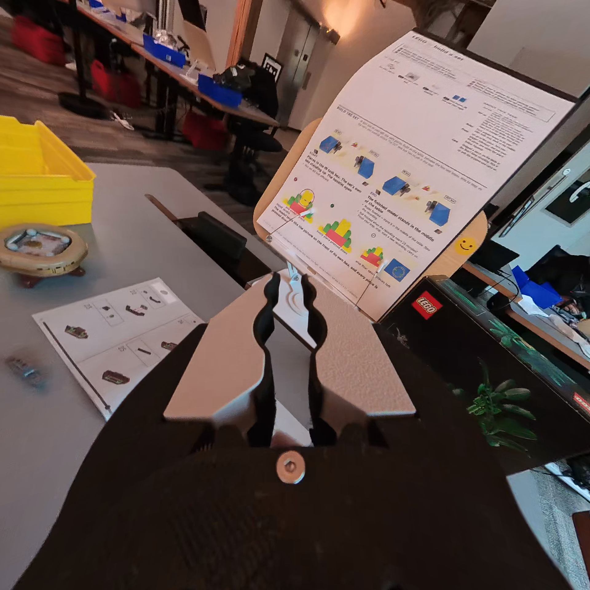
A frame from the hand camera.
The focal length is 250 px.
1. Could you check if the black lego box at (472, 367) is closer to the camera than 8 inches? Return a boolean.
False
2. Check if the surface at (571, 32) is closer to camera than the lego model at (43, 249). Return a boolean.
False
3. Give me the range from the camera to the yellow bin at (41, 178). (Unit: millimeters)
~384 millimeters
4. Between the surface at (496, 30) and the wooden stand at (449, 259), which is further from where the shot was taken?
The surface at (496, 30)
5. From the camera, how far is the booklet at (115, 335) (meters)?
~0.357 meters
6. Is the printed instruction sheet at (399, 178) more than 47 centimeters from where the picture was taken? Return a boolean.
False
